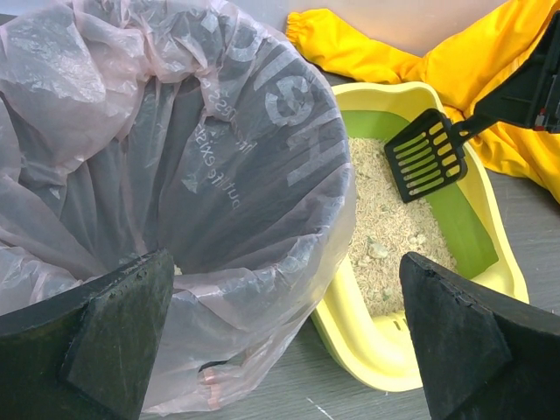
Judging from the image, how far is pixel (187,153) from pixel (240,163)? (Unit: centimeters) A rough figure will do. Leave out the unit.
4
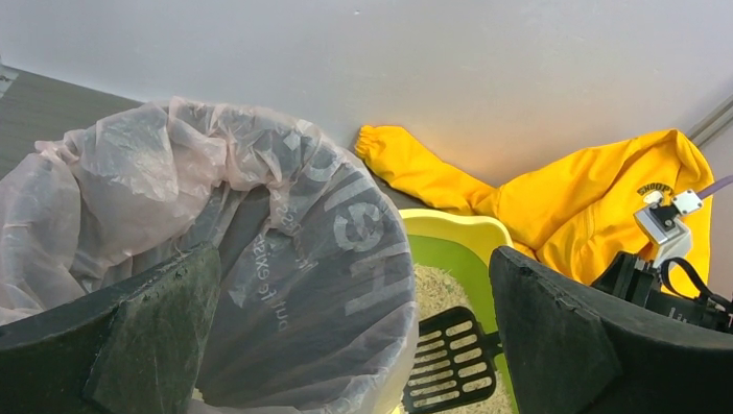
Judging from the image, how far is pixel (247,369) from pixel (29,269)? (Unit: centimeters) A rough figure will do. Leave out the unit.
20
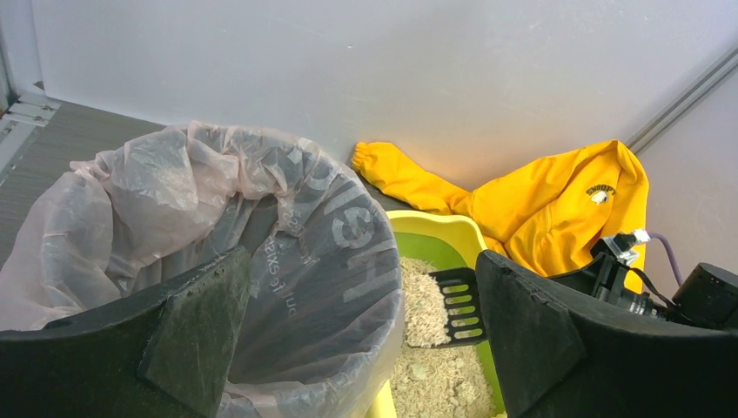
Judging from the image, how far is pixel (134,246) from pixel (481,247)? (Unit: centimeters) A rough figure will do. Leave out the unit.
44
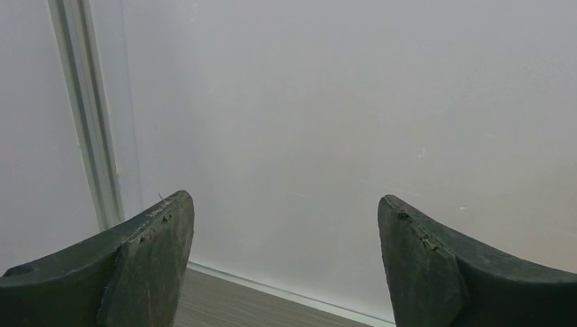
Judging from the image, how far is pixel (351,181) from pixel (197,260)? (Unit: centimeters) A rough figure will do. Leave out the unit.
31
